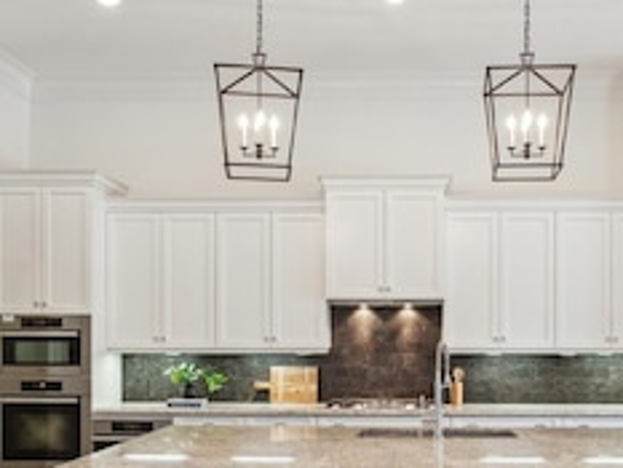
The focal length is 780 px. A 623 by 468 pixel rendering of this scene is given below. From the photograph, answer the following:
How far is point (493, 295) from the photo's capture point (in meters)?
5.93

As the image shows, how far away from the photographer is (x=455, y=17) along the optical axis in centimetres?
536

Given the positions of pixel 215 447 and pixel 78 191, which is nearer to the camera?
pixel 215 447

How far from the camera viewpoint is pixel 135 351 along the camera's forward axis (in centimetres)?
627

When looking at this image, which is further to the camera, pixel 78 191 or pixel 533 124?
pixel 78 191

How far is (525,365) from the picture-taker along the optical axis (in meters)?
6.11

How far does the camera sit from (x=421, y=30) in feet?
18.4

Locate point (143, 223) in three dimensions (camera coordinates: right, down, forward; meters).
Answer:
(-1.28, -0.04, 6.30)

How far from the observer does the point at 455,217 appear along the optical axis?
6.04 metres

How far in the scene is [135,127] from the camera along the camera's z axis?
685 centimetres

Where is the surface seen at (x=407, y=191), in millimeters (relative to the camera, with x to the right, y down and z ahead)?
(755, -298, 6014)

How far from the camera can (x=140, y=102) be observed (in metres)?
6.87

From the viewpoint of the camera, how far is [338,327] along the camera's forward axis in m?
6.26

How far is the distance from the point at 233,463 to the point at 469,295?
3.24 metres

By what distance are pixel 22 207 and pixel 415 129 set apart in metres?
3.10

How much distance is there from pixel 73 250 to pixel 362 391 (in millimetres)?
2436

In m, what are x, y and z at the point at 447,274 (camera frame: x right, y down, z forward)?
(1.07, 0.33, 5.97)

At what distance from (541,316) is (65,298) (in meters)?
3.59

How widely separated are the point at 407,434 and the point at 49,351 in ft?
10.2

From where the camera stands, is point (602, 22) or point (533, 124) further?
point (602, 22)

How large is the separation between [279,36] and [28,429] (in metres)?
3.37
